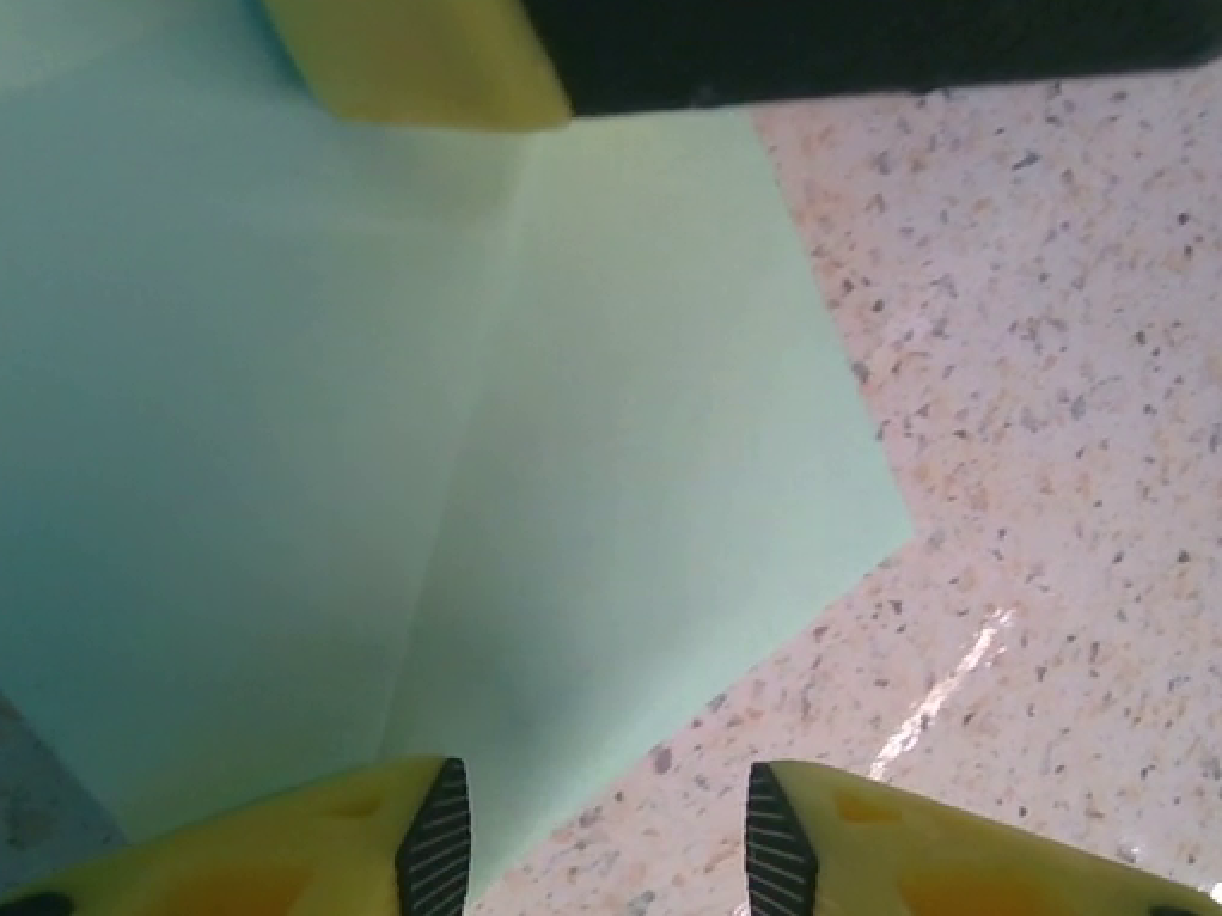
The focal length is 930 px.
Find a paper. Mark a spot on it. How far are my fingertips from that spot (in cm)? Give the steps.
Where the fingertips would meet: pixel (607, 802), depth ≈ 9.3 cm
Paper: pixel (304, 443), depth ≈ 9.1 cm
Forward = object depth − fingertip depth = 9.1 − 9.3 = -0.2 cm
Right of the fingertips ≈ -3.0 cm
Down from the fingertips ≈ -3.6 cm
Total distance = √(forward² + right² + down²) = √((-0.2)² + (-3.0)² + (-3.6)²) = 4.7 cm
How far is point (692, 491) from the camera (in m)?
0.112
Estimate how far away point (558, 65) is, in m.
0.053
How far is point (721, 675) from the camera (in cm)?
11.7
